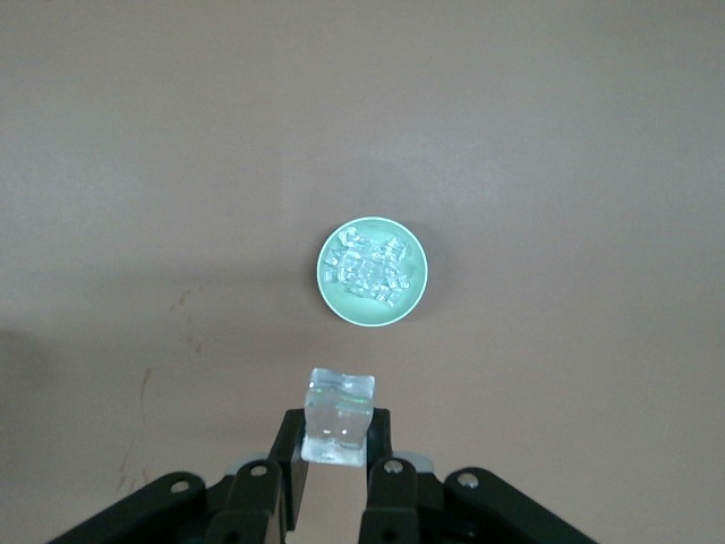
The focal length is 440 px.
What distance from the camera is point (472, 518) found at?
100 millimetres

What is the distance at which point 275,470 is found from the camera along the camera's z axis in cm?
11.6

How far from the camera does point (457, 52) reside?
0.548m

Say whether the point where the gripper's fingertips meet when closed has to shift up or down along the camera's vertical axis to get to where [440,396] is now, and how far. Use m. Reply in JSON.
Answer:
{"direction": "down", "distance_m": 0.111}

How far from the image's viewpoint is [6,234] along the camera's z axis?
575 mm

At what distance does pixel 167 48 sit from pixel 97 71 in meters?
0.093

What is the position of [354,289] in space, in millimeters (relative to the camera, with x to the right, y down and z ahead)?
(-14, 20, 567)

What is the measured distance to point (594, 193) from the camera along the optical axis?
57.4 centimetres

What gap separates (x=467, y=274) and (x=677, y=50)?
38.6cm

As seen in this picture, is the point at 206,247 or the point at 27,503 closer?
the point at 206,247

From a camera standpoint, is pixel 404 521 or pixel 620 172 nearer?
pixel 404 521

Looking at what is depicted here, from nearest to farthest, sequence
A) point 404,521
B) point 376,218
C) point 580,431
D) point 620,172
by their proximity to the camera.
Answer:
1. point 404,521
2. point 376,218
3. point 620,172
4. point 580,431

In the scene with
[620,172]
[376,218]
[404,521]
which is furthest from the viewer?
[620,172]

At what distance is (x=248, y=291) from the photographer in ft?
1.930

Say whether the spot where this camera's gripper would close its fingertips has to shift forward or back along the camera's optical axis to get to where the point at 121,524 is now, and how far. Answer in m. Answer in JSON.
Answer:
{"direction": "back", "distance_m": 0.069}

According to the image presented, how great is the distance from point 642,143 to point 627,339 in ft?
0.863

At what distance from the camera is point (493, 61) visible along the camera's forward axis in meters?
0.550

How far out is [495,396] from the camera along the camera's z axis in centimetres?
61.1

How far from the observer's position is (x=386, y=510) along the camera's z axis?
0.312 feet

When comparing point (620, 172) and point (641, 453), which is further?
point (641, 453)

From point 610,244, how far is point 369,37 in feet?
1.355

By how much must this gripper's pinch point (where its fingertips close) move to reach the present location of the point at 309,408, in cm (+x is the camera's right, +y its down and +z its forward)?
(-0.7, -1.5, -1.9)

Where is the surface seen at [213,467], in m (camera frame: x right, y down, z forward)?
(-0.217, 0.277, 0.623)

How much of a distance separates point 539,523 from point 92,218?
2.086ft

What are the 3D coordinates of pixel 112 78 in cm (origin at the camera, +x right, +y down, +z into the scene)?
(-31.9, -24.7, 55.0)

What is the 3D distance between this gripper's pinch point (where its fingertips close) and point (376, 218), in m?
0.393

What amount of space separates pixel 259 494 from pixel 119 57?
617mm
